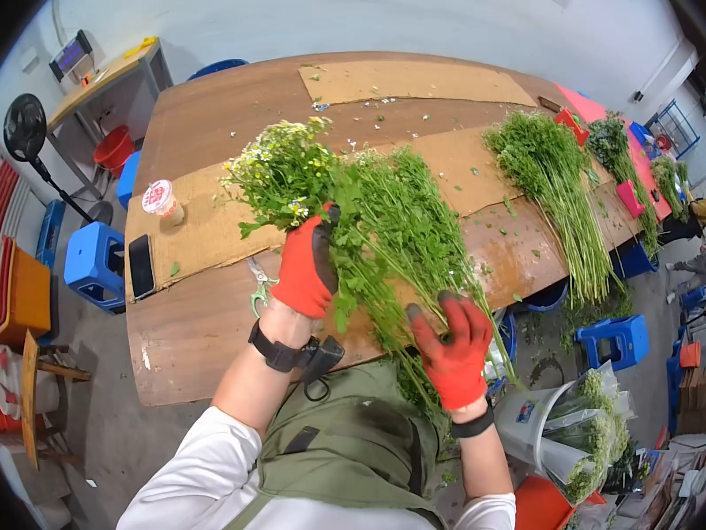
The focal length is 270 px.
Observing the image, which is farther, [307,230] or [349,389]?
[349,389]

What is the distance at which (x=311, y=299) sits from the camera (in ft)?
0.92

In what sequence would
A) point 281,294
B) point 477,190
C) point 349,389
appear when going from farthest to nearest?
1. point 477,190
2. point 349,389
3. point 281,294

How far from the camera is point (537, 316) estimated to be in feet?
4.58

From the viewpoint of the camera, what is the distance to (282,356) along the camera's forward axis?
0.28 m

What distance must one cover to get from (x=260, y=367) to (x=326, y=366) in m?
0.08

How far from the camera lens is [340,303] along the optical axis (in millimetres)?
299

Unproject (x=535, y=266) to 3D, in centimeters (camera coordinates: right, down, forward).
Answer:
(53.5, 0.2, 66.8)

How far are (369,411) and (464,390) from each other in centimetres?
23.0

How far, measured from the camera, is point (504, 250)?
679mm

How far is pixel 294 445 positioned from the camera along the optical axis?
0.36 metres

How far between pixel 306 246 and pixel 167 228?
519 millimetres

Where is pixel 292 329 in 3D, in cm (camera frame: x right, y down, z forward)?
(-6.6, 6.9, 28.2)

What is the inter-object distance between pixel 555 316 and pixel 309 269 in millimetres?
1824

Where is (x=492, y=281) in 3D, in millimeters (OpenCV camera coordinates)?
(363, 42, 637)

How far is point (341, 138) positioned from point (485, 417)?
0.76 meters

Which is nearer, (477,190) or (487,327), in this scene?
(487,327)

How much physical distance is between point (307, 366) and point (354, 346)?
0.827 ft

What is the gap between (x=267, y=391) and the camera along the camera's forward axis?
0.29 meters

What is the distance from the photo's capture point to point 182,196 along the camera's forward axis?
60.8 centimetres

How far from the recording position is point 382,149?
73.6 cm

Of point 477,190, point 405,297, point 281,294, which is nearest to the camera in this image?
point 281,294
